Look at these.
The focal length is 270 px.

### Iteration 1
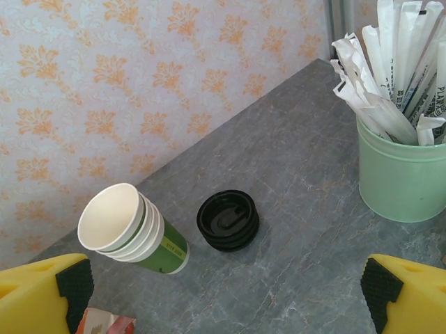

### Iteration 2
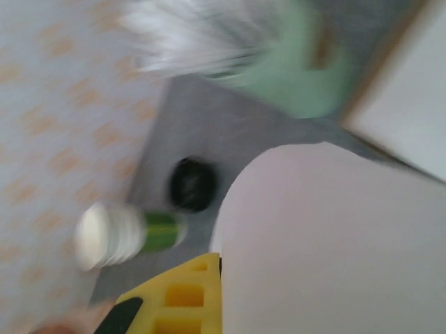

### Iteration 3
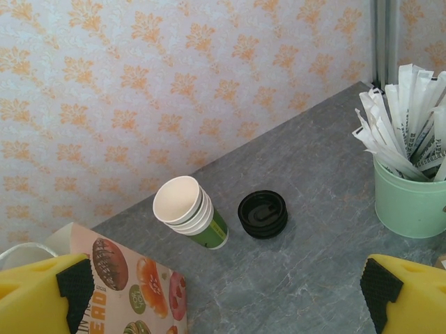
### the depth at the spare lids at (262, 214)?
20.3in

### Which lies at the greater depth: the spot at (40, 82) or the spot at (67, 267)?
The spot at (40, 82)

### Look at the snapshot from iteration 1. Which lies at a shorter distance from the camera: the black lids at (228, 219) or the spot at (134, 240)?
The spot at (134, 240)

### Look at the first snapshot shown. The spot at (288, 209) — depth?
16.5in

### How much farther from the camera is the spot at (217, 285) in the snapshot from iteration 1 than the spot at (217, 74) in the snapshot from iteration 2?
5.2in

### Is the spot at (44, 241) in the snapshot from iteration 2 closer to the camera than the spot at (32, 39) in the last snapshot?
No

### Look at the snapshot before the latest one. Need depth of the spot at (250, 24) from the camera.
8.1in

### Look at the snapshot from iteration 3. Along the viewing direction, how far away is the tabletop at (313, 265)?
17.9in

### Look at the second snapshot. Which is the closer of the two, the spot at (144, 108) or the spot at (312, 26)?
The spot at (312, 26)

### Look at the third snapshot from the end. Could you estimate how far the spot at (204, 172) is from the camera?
20.9in

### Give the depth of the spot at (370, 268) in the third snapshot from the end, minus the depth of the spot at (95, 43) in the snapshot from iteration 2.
-15.4in

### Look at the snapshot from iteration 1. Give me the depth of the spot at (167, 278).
16.9in

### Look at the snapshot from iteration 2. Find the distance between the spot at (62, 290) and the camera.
26.6in

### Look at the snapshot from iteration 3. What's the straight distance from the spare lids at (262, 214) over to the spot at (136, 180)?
13.4in

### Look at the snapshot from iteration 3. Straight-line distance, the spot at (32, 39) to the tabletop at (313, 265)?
23.1in

